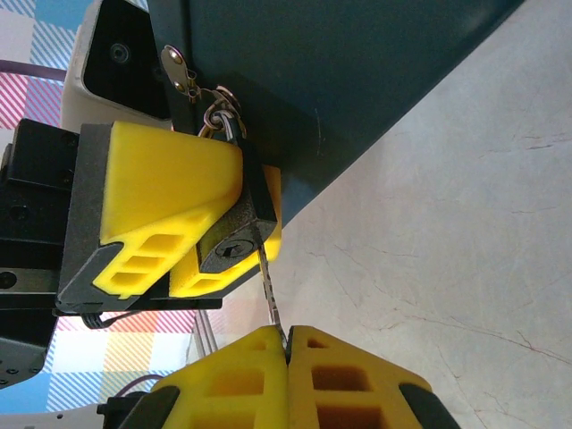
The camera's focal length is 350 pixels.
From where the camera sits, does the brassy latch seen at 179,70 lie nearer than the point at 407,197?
Yes
